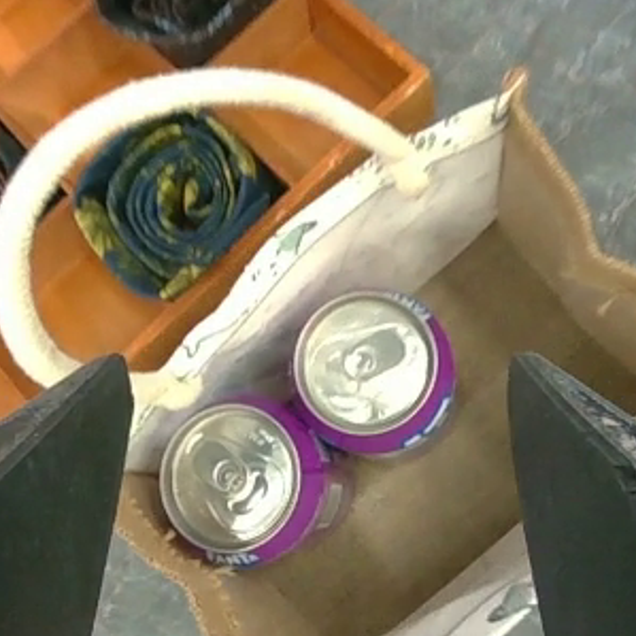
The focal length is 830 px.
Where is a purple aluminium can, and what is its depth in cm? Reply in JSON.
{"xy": [373, 369], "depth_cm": 31.2}
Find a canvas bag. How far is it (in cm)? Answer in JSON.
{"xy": [464, 215], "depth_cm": 37.6}
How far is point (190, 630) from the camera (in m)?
0.41
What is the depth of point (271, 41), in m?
0.46
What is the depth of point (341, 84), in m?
0.47
